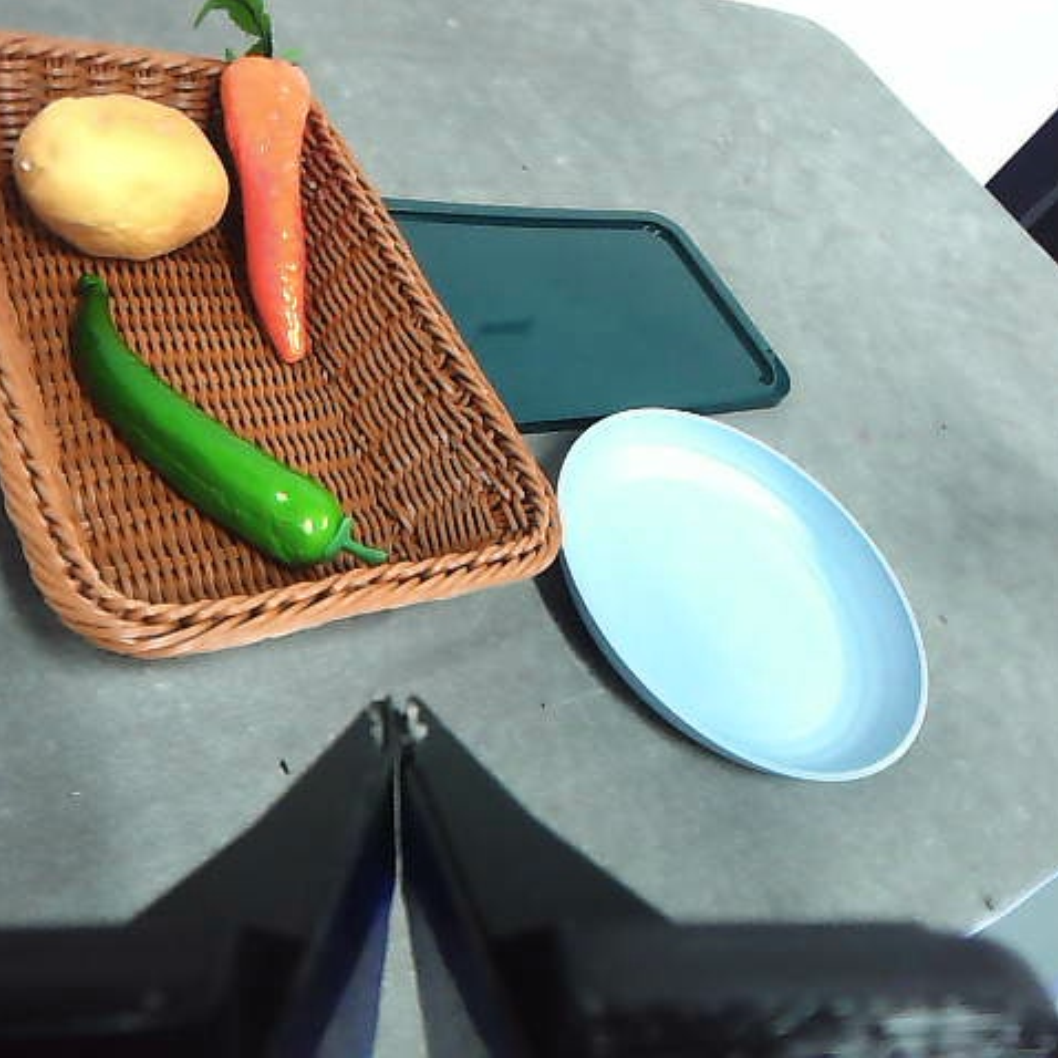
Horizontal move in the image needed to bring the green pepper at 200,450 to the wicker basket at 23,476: left.
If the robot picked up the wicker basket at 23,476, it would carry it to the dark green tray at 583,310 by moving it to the right in the frame.
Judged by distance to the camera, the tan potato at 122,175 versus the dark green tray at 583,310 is closer.
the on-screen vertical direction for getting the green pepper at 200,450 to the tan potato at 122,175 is up
